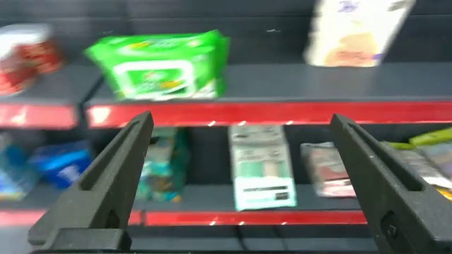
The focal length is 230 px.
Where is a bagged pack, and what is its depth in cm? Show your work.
Pixel: (160, 67)
Endpoints: (156, 35), (160, 99)
Span in pixels = √((160 - 156)² + (99 - 35)²) = 64 px
True span ≈ 11.1 cm
Distance from the camera = focal length × true span / span in pixels = 230 × 11.1 / 64 = 39.9 cm
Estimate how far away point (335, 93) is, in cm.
43.0
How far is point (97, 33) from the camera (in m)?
0.67
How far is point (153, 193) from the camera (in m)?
0.77
